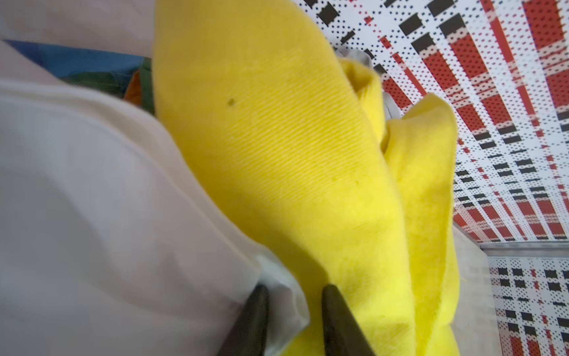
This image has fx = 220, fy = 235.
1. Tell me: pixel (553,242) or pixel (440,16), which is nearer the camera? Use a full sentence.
Between pixel (440,16) and pixel (553,242), the nearer to the camera turns out to be pixel (440,16).
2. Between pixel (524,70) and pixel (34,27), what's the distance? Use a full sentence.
A straight line from pixel (524,70) to pixel (34,27) would be 50.3 centimetres long.
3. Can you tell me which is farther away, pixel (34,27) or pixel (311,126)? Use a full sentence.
Of pixel (34,27) and pixel (311,126), the more remote from the camera is pixel (34,27).
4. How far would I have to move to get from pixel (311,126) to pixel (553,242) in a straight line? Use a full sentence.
distance from pixel (311,126) to pixel (553,242) is roughly 92.5 centimetres
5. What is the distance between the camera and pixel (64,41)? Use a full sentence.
Pixel (64,41) lies at roughly 16.9 centimetres from the camera.
